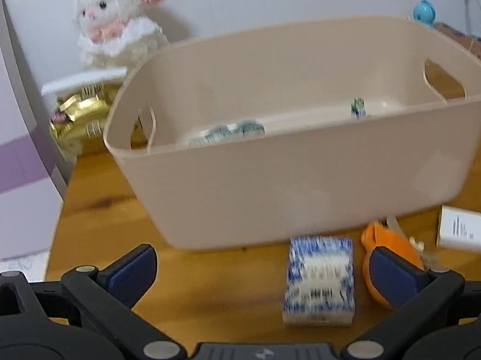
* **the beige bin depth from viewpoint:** 0.221 m
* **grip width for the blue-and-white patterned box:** 0.047 m
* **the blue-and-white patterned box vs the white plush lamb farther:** the white plush lamb
